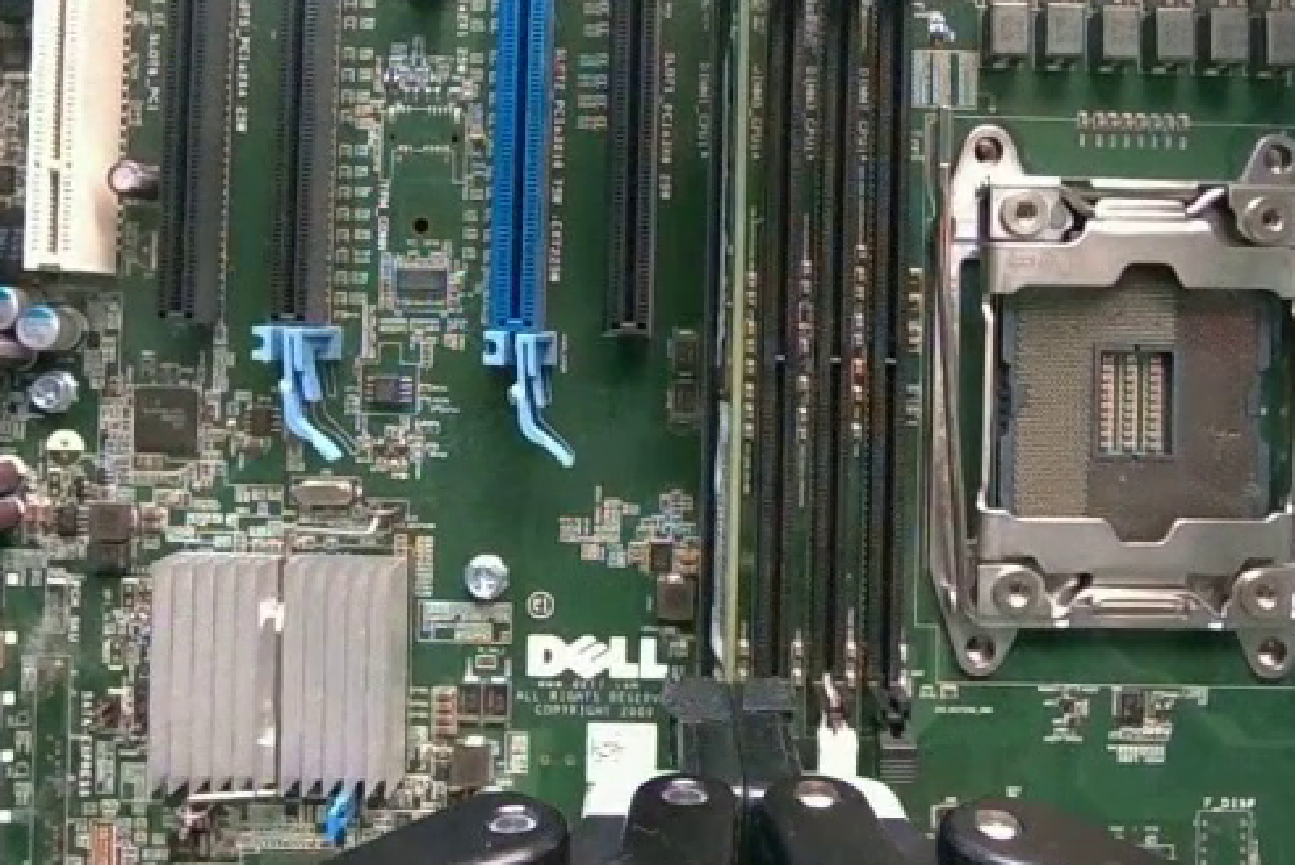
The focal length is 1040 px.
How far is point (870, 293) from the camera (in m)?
0.195
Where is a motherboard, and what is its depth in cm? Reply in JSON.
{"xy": [602, 195], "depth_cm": 19.6}
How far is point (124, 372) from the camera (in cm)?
19.5
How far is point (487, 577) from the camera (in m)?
0.194
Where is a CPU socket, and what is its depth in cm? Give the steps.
Position in the image: (1138, 445)
Edge pixels: (1145, 628), (1149, 181)
Size in the image = √((1149 − 1145)² + (628 − 181)²) = 447 px
Real size ≈ 8.3 cm
Distance = focal length × real size ÷ size in the image = 1040 × 8.3 ÷ 447 = 19.3 cm
